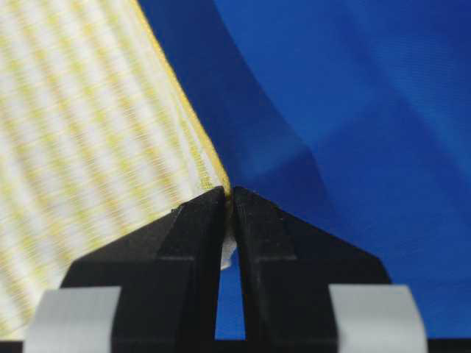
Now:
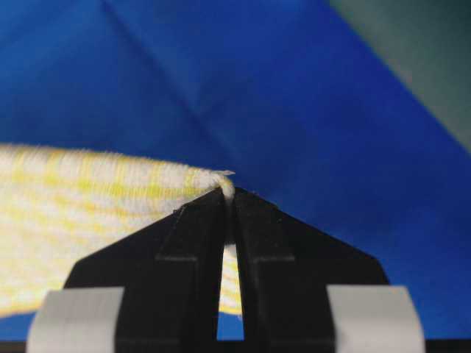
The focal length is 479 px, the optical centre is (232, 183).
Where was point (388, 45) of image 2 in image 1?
out of view
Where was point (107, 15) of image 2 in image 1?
out of view
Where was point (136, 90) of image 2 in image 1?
out of view
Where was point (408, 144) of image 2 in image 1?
out of view
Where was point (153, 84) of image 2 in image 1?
out of view
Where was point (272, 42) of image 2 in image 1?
out of view
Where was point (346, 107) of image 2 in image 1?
out of view
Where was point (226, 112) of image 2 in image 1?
out of view
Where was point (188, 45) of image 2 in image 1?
out of view
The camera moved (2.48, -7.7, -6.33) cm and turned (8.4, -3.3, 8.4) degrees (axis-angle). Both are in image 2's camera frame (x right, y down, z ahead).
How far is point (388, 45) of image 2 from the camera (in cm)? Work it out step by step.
Match in image 1: out of view, so can't triangulate
Depth ~ 32.9 cm
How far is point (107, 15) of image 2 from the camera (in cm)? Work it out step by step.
Match in image 1: out of view, so can't triangulate
Depth ~ 37.5 cm
